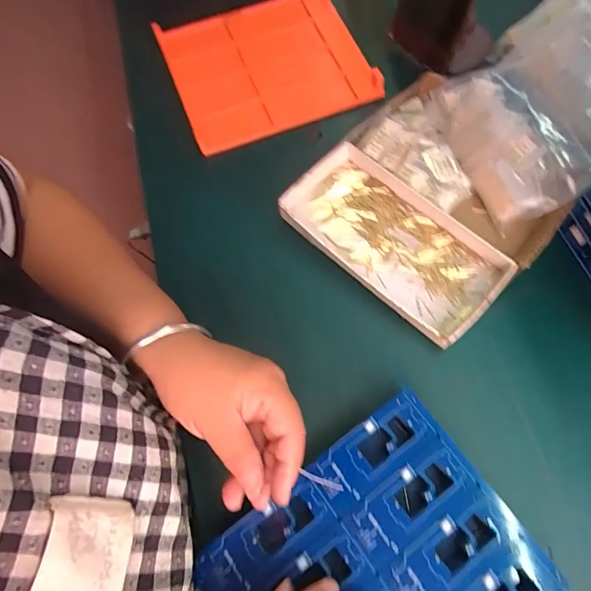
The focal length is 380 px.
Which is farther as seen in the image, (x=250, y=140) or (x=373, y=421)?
(x=250, y=140)

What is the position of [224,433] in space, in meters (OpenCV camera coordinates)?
(-0.041, 0.086, 0.233)

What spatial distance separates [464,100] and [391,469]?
0.335 metres

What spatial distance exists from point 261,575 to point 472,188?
14.01 inches

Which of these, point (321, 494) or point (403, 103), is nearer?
point (321, 494)

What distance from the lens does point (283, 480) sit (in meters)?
0.220

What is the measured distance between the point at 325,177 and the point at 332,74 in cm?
14.3

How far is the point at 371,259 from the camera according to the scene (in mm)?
337

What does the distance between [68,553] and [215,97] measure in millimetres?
413

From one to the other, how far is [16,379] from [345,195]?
283mm

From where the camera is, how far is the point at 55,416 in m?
0.195

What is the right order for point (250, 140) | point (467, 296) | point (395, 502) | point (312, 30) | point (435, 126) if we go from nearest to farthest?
point (395, 502)
point (467, 296)
point (435, 126)
point (250, 140)
point (312, 30)

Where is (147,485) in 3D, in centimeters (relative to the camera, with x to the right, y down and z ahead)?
(-8.1, 10.8, 21.5)

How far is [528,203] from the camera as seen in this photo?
1.036 ft

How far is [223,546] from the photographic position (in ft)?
0.812

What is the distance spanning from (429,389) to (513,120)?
10.09 inches

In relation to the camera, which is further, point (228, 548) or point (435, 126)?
point (435, 126)

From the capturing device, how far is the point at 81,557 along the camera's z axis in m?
0.179

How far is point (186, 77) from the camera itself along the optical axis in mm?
444

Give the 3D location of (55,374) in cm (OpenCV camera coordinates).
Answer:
(-11.7, 4.2, 20.3)

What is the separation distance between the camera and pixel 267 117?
41.1 cm

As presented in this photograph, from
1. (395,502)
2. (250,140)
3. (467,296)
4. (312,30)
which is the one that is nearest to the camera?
(395,502)

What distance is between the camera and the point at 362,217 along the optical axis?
13.99 inches
